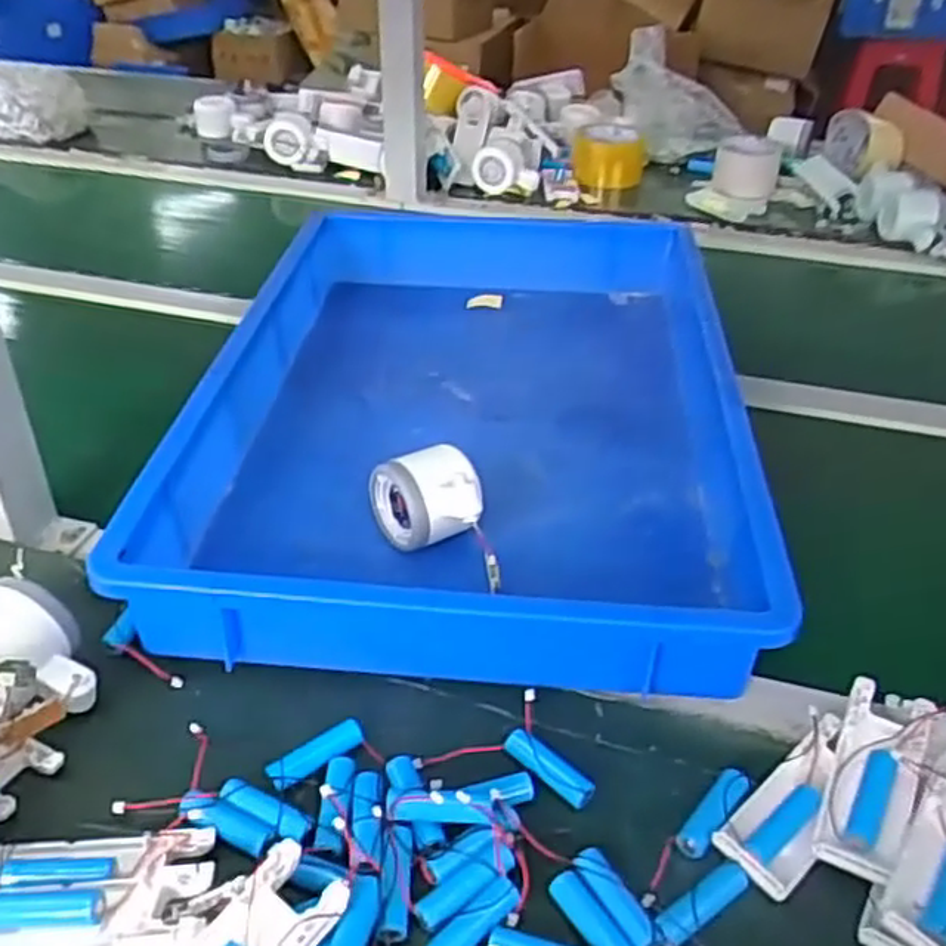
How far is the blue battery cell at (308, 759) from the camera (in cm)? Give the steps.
Edge pixels: (270, 782), (361, 727)
Actual span ≈ 5.4 cm
Span in the image = √((361 - 270)² + (782 - 727)²) = 106 px
Focal length ≈ 940 px
Distance from the camera = focal length · actual span / span in the image = 940 · 5.4 / 106 = 47.9 cm
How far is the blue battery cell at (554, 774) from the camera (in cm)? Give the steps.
Edge pixels: (508, 735), (590, 801)
Actual span ≈ 5.4 cm
Span in the image = √((590 - 508)² + (801 - 735)²) = 105 px
Distance from the camera = focal length · actual span / span in the image = 940 · 5.4 / 105 = 48.3 cm
